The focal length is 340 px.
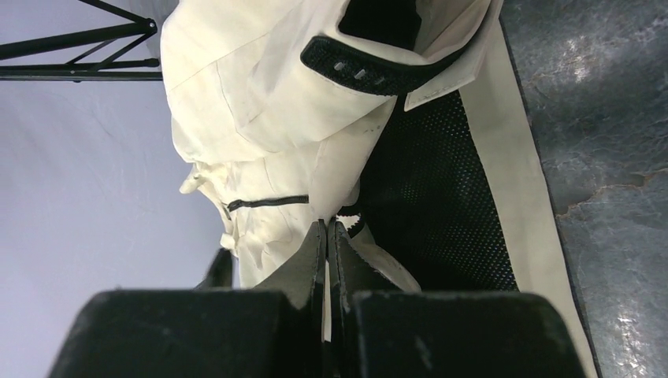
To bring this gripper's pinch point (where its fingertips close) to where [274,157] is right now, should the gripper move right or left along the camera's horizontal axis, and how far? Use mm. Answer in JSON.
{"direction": "left", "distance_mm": 58}

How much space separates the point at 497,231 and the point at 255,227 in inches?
13.32

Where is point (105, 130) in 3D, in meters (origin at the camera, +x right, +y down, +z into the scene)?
(-0.503, -0.133, 0.752)

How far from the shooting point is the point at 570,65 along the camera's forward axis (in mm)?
123

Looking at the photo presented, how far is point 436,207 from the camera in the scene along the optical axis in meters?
0.20

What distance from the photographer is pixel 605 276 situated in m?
0.14

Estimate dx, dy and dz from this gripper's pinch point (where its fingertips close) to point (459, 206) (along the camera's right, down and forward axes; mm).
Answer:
(73, -8, 41)

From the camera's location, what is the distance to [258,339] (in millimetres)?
32

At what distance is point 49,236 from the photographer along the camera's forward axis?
2.327ft

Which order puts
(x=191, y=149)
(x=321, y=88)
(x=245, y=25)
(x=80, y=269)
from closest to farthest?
(x=321, y=88) → (x=245, y=25) → (x=191, y=149) → (x=80, y=269)

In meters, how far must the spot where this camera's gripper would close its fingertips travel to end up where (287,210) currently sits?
0.23

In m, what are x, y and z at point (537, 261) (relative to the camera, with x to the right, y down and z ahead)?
(0.099, 0.035, 0.163)

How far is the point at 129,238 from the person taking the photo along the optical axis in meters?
0.78

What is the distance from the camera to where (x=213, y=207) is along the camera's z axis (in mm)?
869

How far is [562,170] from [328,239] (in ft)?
0.33

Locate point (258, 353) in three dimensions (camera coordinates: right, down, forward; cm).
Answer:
(-0.7, 1.5, 3.1)

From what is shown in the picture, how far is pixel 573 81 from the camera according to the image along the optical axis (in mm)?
125

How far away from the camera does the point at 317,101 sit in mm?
191

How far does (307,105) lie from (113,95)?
0.75 meters

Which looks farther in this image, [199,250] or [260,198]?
[199,250]

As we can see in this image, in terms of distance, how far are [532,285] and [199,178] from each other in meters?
0.57

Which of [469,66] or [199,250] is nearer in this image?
[469,66]

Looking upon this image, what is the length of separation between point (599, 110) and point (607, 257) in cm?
6.2

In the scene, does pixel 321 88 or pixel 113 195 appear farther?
pixel 113 195

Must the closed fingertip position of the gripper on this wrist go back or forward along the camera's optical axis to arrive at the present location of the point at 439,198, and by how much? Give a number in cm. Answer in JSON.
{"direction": "forward", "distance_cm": 5.1}

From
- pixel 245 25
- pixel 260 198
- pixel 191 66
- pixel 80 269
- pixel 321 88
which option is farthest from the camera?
pixel 80 269

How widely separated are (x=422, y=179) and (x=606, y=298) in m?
0.10
